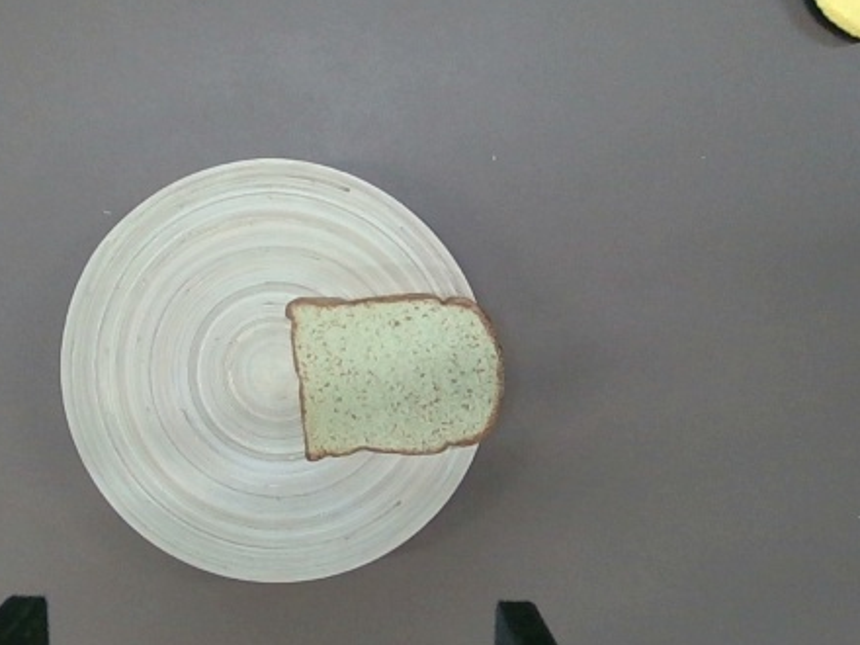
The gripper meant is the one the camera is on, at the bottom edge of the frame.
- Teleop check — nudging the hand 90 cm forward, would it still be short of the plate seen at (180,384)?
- No.
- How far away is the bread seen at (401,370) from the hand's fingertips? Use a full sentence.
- The straight-line distance between the gripper tips and the bread seen at (401,370) is 354 mm.
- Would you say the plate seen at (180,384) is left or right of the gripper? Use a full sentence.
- To reach the plate seen at (180,384), the hand has to go left.
